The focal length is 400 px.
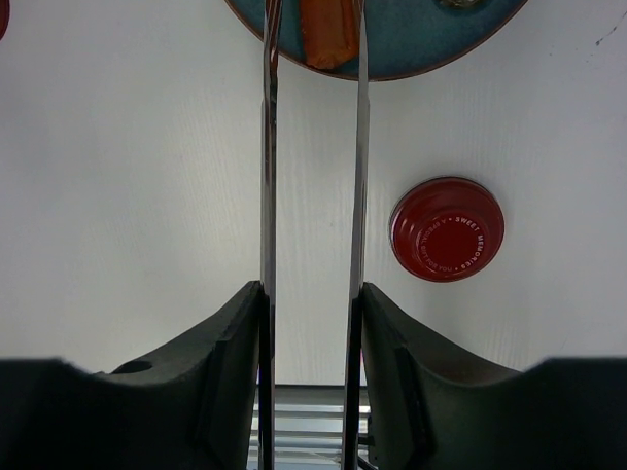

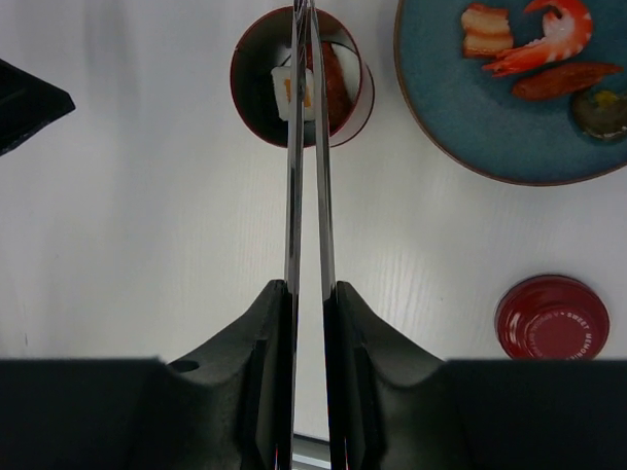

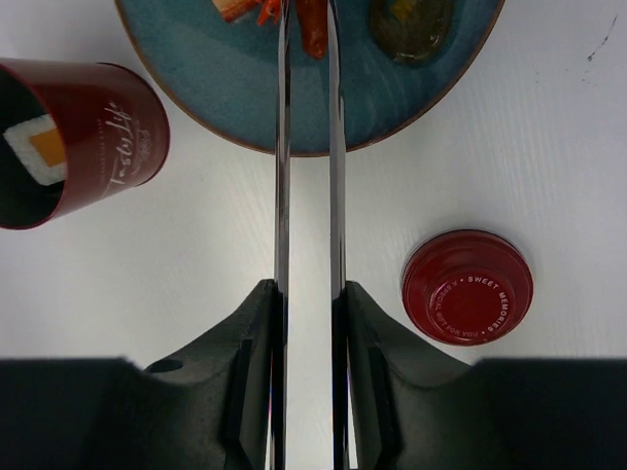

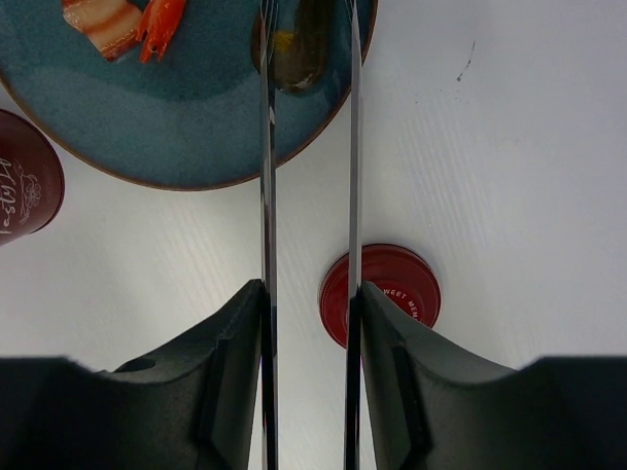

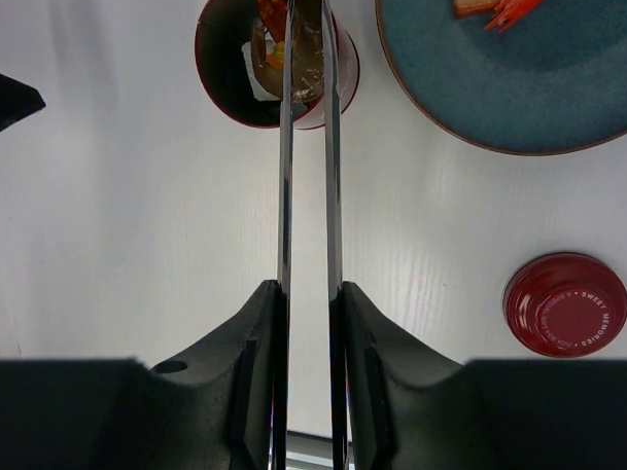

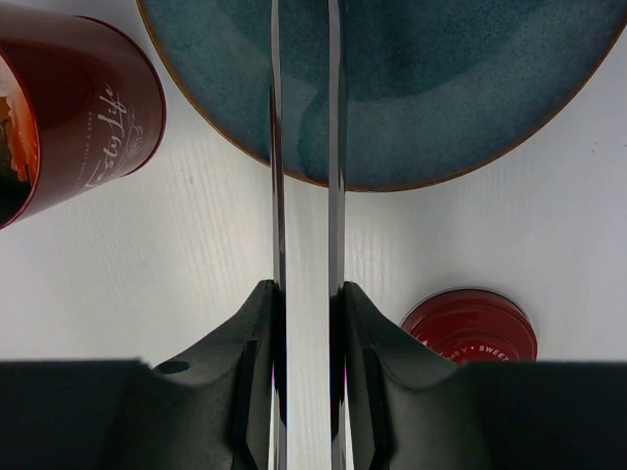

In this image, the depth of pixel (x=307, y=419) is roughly 296 mm.
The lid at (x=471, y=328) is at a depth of 231 mm.
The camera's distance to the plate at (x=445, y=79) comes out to 193 mm.
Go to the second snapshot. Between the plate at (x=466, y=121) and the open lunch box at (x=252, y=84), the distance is 161 mm.
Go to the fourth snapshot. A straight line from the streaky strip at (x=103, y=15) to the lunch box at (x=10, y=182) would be 104 mm long.
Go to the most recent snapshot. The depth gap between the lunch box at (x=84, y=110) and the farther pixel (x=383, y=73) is 41 mm.
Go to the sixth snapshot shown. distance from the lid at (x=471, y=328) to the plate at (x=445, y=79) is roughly 137 mm
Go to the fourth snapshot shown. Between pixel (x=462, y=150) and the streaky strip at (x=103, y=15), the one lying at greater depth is pixel (x=462, y=150).
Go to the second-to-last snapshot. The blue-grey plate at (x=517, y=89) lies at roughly 275 mm from the camera.
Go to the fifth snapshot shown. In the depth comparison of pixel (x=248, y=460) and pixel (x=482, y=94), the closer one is pixel (x=248, y=460).
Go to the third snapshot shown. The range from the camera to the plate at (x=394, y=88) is 227 mm.
